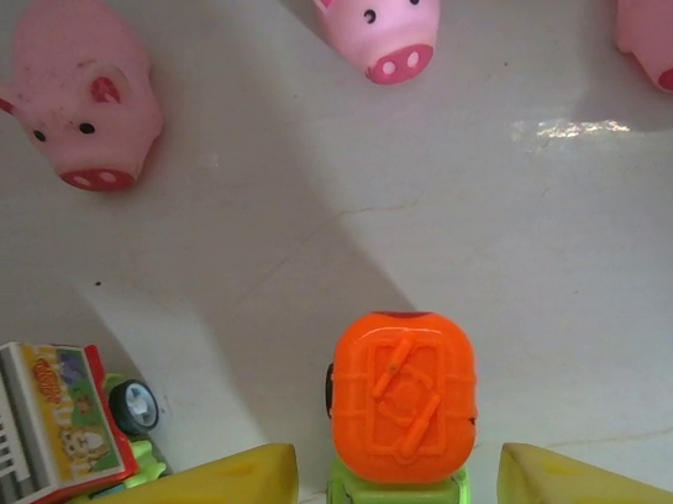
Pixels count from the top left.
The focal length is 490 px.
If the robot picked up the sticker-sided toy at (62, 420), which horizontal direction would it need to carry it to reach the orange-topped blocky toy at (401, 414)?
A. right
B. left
A. right
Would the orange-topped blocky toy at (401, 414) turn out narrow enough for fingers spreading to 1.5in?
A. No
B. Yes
B. Yes
